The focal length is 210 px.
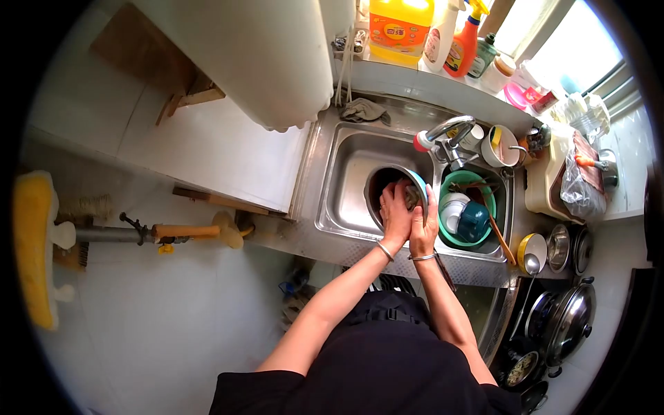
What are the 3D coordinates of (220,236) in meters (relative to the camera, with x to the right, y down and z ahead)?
(-0.247, 0.051, 0.396)

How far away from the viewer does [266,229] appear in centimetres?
73.2

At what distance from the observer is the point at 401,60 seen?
464 millimetres

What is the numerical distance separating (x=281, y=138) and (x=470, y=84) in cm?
56.0

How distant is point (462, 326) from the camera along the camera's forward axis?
1.049 ft

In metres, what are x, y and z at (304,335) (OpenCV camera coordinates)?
(-0.054, 0.197, 0.298)

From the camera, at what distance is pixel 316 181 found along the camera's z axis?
666 millimetres

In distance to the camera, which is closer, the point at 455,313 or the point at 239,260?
the point at 455,313

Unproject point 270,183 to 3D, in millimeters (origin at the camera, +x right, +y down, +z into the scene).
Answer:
(-164, -71, 492)

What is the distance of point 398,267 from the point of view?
61.2 cm

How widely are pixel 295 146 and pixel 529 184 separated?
837mm

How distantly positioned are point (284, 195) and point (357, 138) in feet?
1.111

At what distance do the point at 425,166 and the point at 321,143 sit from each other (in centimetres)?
36.7

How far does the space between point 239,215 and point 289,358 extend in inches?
19.84

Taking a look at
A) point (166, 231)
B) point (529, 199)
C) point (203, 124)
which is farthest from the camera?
point (529, 199)

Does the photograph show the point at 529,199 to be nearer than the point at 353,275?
No

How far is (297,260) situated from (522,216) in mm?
1272

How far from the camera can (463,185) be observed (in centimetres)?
74.5

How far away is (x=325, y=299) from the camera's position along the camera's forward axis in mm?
351

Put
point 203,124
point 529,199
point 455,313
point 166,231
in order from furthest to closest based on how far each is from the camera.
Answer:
1. point 529,199
2. point 455,313
3. point 203,124
4. point 166,231

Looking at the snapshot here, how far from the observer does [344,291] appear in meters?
0.359

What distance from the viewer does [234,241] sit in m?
0.430

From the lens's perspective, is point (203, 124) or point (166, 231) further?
point (203, 124)
